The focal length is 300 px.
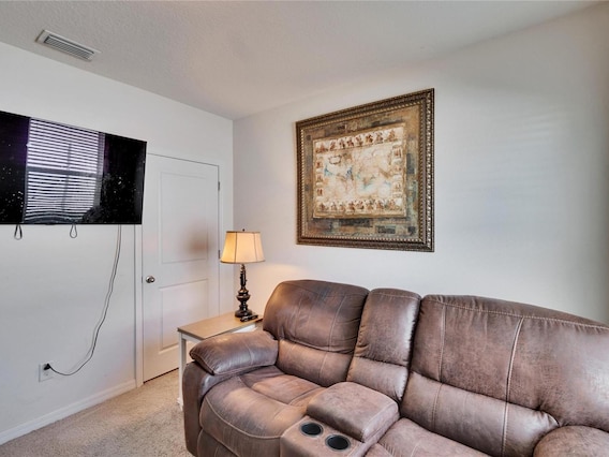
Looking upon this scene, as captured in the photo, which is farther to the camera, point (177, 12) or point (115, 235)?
point (115, 235)

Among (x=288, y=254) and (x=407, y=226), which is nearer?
(x=407, y=226)

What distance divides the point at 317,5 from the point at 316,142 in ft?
3.71

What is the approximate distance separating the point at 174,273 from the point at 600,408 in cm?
299

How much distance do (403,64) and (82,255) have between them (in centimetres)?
280

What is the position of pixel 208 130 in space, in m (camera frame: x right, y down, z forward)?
(-1.01, -1.03, 3.17)

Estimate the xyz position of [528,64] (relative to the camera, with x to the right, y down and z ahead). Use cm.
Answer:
(132, -97, 175)

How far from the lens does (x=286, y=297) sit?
223 cm

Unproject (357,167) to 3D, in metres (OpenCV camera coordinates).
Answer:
(0.43, -0.49, 2.41)

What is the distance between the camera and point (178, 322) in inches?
116

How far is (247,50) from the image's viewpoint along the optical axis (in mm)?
2006

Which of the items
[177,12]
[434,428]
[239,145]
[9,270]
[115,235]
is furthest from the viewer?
[239,145]

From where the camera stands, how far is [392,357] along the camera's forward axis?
162 cm

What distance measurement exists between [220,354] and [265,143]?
2070 mm

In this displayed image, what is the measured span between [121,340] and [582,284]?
3.26m

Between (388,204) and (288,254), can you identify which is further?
(288,254)

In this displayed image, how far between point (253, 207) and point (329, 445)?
235 centimetres

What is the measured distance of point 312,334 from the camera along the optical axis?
196 cm

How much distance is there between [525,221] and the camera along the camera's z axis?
5.79 ft

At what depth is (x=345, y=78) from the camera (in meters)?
2.38

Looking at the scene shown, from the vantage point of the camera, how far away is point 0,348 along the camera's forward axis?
1971 millimetres

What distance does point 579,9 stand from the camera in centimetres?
159

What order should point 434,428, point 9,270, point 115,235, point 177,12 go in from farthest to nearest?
1. point 115,235
2. point 9,270
3. point 177,12
4. point 434,428
